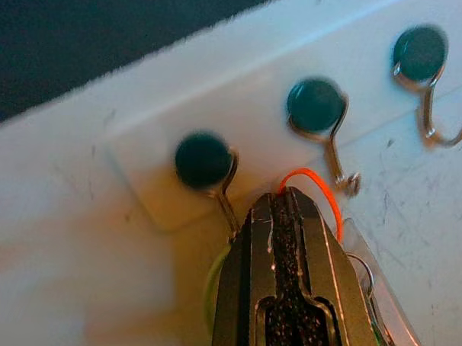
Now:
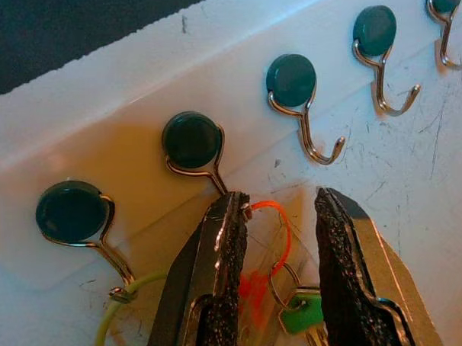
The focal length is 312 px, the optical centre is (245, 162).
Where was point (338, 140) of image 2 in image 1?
out of view
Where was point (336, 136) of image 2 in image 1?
out of view
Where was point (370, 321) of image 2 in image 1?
on the gripper
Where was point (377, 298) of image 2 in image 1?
on the gripper
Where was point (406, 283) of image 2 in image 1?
on the gripper
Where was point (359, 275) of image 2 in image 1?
on the gripper
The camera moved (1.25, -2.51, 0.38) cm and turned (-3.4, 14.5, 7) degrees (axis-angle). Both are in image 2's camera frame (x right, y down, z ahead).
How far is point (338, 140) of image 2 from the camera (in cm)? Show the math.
Same point in image 1: out of view, so can't triangulate
Estimated depth ≈ 13.7 cm
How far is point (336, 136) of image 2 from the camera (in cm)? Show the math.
Same point in image 1: out of view, so can't triangulate
Estimated depth ≈ 13.6 cm
